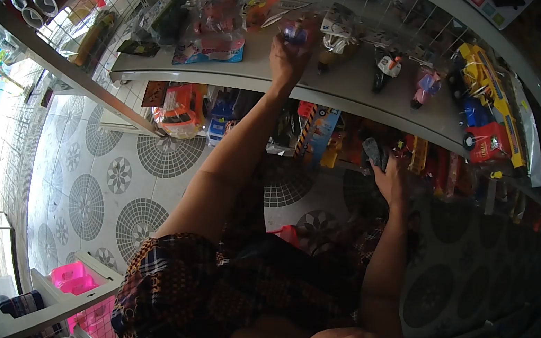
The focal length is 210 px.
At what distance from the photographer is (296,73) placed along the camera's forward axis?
0.38m

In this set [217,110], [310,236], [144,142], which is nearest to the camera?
[217,110]

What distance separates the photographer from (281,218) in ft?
2.74

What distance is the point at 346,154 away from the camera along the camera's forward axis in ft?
2.39

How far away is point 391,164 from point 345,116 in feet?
1.39

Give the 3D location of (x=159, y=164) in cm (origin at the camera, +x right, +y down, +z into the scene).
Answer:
(-50.0, -2.3, 87.6)

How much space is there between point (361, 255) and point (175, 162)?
31.68 inches

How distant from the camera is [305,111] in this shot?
1.930 feet

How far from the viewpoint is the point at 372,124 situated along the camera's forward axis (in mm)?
681

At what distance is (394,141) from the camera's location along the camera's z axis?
2.117ft

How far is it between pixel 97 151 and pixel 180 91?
29.64 inches

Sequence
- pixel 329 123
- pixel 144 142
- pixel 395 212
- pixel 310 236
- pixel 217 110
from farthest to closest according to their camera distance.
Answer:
pixel 144 142, pixel 310 236, pixel 217 110, pixel 329 123, pixel 395 212

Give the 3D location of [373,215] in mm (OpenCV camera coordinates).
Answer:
(399, 179, 744)

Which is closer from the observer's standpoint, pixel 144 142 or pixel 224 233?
pixel 224 233

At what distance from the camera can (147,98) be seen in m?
0.54

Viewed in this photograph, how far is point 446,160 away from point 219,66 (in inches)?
29.74

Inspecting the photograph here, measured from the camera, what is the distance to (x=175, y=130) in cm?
67.9

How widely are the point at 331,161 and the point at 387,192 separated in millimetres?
396

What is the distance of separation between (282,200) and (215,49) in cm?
60.4

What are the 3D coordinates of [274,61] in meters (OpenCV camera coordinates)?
(0.007, -0.204, 0.369)

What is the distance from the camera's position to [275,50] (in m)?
0.36

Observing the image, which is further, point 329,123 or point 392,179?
point 329,123
